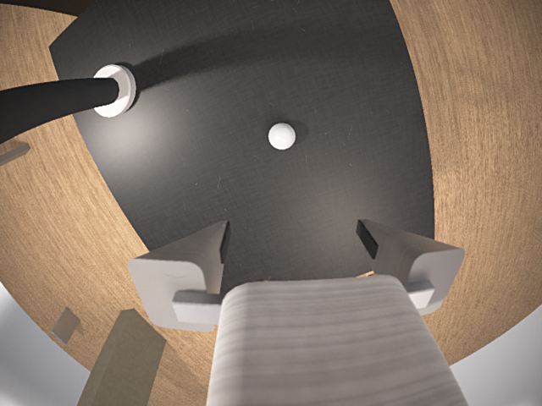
in the picture how much farther away pixel (112, 256) is than the ball near (281, 136)

It's 48.2 inches deeper.

Give me the range from the camera to pixel (336, 153).

Approximately 15.3 inches.

Who is nearer to the camera, pixel (532, 189) or pixel (101, 27)?

Pixel (101, 27) is closer.

What is the direct line distance between pixel (134, 248) and the ball near (281, 136)?

I'd say 62.4 inches.

How far is pixel (134, 248) beyond pixel (180, 55) as seen from the camera?

Pixel (134, 248) is farther by 47.5 inches.

